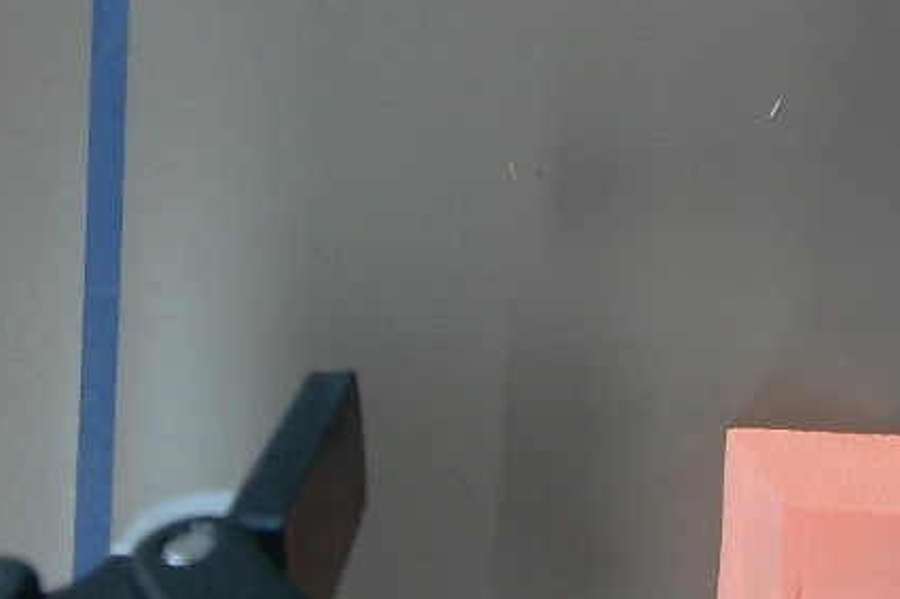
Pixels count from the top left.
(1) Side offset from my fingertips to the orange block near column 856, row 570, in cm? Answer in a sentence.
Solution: The off-center distance of the orange block near column 856, row 570 from the gripper centerline is 4.9cm right.
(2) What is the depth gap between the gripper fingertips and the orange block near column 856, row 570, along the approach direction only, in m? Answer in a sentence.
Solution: The approach depth from the fingertips to the orange block near column 856, row 570 is about 0.054m.
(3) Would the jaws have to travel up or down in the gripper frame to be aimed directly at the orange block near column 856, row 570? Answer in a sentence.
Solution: In the gripper's frame, the vertical direction toward the orange block near column 856, row 570 is down.
